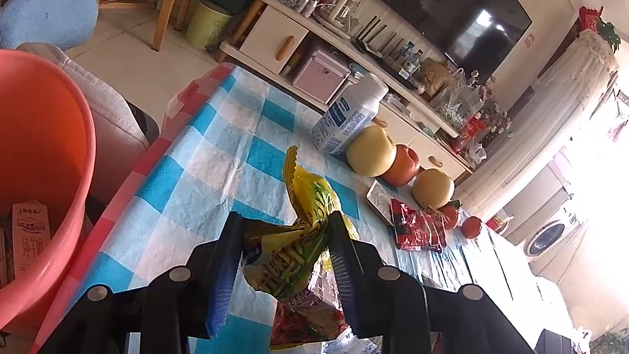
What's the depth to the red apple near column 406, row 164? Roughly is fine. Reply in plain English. The z-distance from the camera to the red apple near column 406, row 164 is 46 cm.
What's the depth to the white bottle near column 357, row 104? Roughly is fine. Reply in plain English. The z-distance from the camera to the white bottle near column 357, row 104 is 38 cm.
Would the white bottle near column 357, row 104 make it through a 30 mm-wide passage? No.
